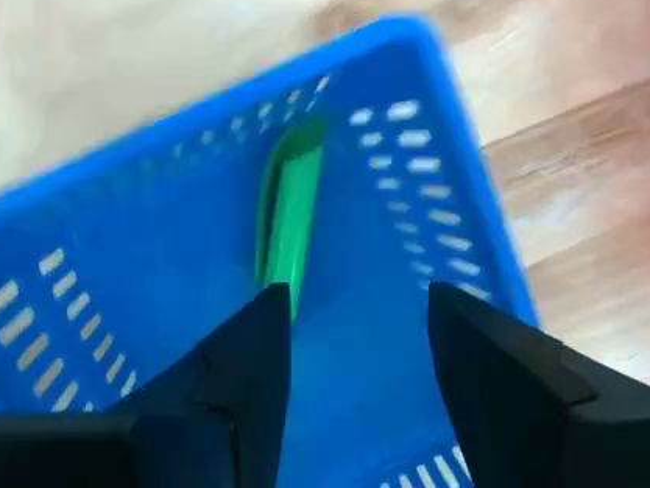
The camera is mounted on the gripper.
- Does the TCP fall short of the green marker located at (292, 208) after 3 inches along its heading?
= Nope
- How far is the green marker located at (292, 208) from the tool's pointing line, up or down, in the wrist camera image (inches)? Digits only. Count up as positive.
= 0.2
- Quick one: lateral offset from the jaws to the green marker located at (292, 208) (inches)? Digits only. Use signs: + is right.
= -0.6
